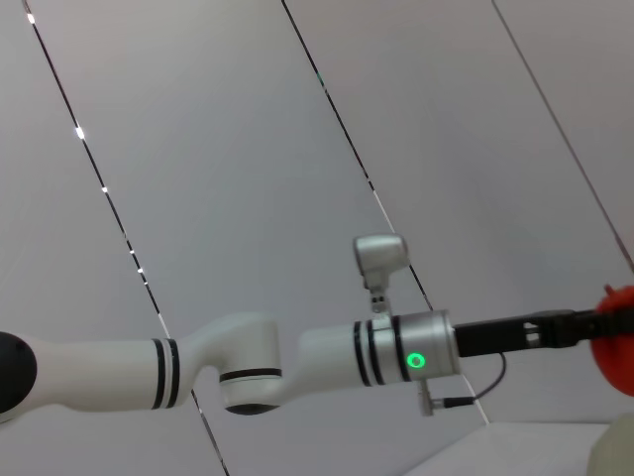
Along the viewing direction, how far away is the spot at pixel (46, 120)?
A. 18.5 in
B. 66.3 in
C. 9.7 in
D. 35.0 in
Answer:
D.
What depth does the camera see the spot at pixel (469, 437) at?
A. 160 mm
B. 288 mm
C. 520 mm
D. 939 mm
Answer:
D.
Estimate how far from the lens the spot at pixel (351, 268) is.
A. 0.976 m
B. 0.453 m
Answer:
A.
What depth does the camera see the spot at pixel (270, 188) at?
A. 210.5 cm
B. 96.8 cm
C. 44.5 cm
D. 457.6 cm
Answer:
B.
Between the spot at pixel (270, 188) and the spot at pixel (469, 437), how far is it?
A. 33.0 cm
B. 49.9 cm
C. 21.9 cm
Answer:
B.
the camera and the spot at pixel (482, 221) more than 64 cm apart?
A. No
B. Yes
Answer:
B.
